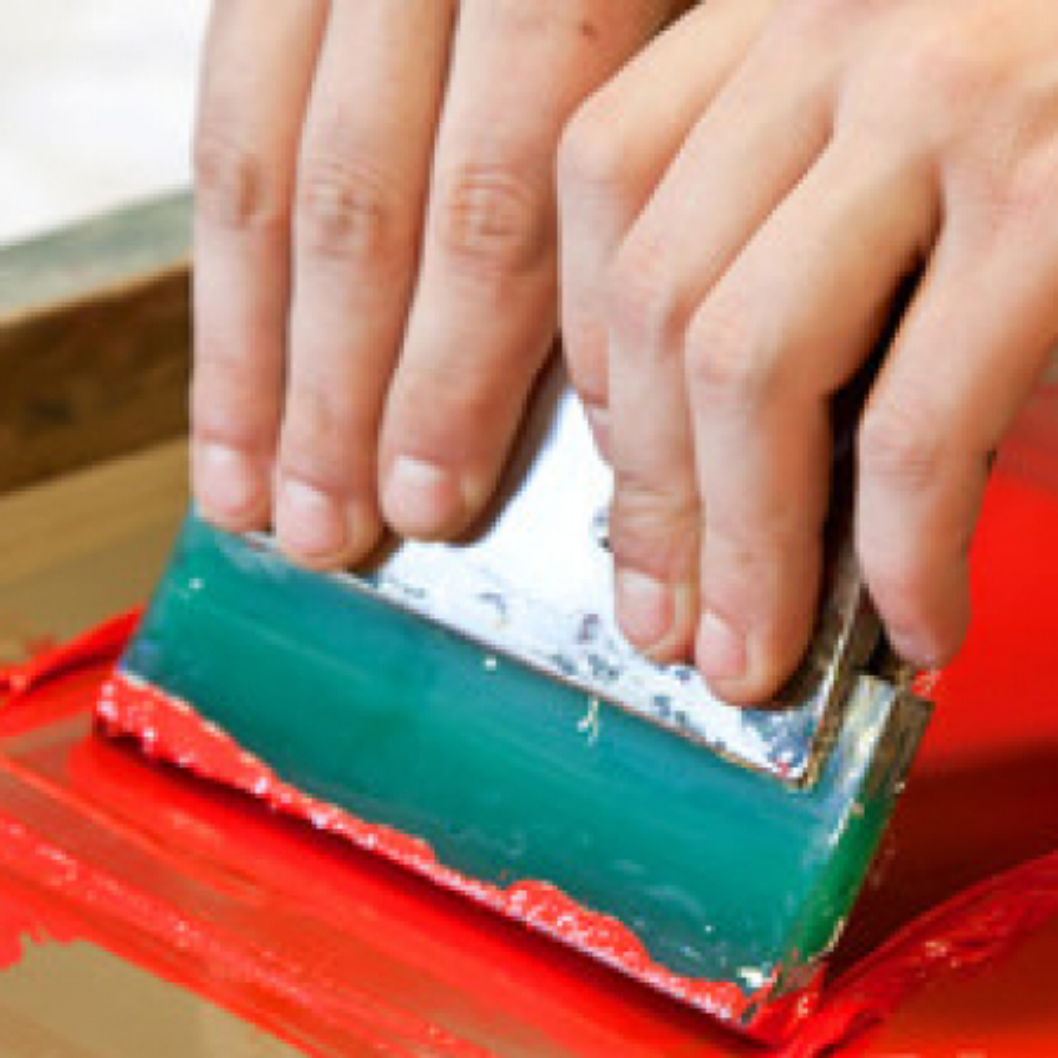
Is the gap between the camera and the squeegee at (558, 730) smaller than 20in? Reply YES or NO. NO
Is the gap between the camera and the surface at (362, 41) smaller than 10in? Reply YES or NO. NO
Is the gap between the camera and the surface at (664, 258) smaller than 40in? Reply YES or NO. YES
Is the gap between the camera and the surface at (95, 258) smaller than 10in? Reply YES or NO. NO
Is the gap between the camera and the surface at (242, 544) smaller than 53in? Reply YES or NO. YES
